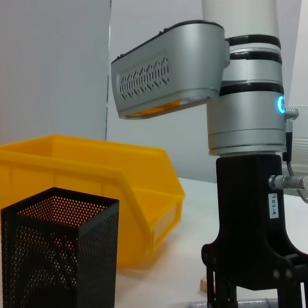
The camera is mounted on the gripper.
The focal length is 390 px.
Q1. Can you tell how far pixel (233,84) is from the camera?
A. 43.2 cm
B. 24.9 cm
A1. B

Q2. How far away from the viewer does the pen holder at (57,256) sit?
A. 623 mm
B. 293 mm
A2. B

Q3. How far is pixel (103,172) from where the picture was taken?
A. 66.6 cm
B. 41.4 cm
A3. B

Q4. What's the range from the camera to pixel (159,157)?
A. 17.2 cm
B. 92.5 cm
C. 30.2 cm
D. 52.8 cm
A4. D

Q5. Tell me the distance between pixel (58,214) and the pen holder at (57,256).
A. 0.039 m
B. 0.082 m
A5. B

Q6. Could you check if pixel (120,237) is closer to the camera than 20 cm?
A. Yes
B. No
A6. B

